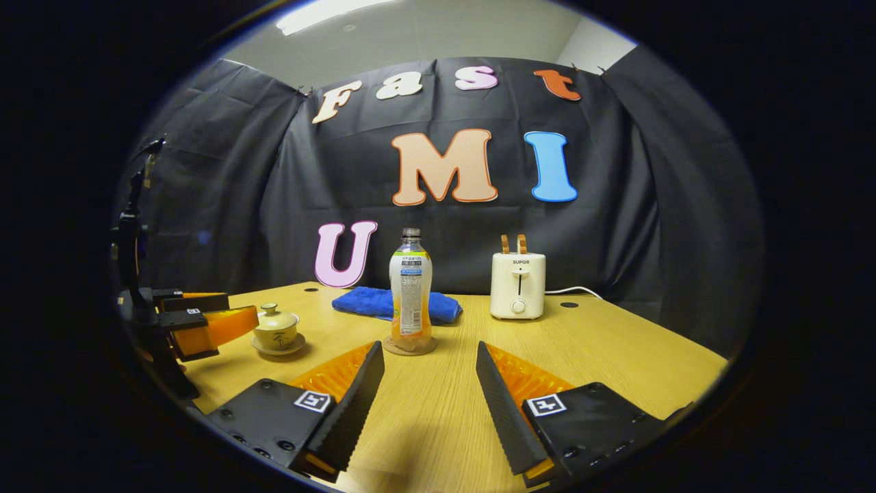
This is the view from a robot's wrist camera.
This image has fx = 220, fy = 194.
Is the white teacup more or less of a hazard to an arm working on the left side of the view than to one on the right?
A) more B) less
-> A
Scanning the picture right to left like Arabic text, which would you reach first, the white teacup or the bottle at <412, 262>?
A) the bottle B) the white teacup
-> A
